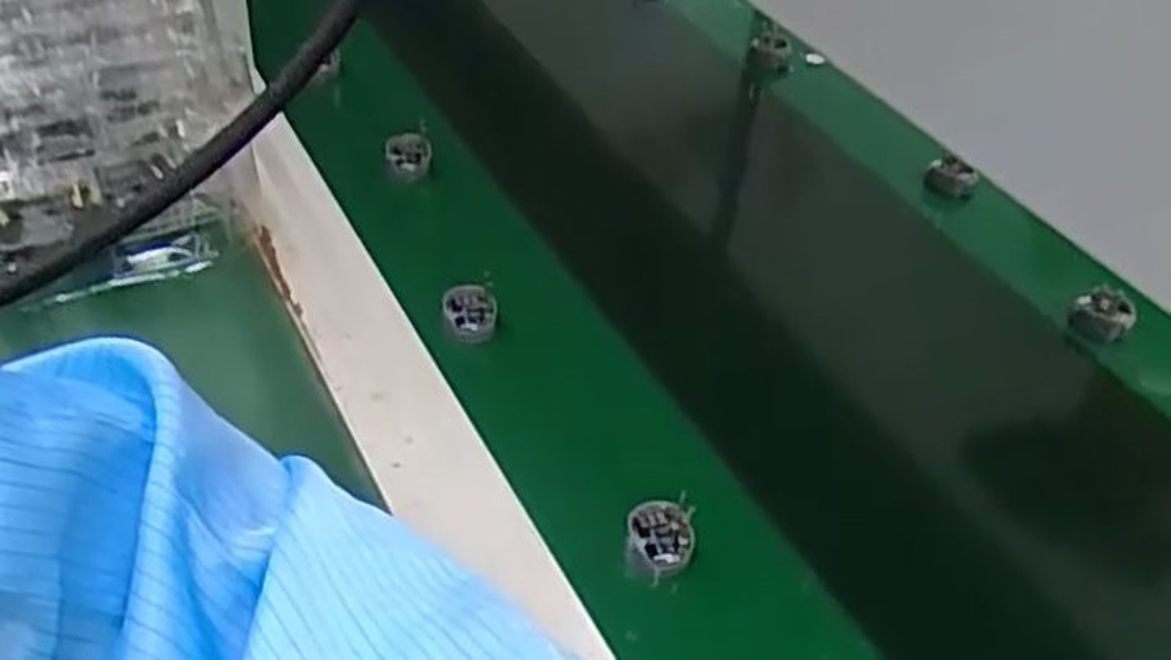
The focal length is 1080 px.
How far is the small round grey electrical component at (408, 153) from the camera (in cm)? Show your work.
Edge pixels: (409, 132), (409, 182)
Physical size ~ 3.0 cm
Size in pixels = 182 - 132 = 50 px
Depth = focal length * physical size / size in pixels = 1080 * 3.0 / 50 = 64.8 cm
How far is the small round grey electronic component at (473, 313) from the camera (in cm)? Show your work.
Edge pixels: (469, 284), (469, 341)
Physical size ~ 2.9 cm
Size in pixels = 341 - 284 = 57 px
Depth = focal length * physical size / size in pixels = 1080 * 2.9 / 57 = 54.9 cm
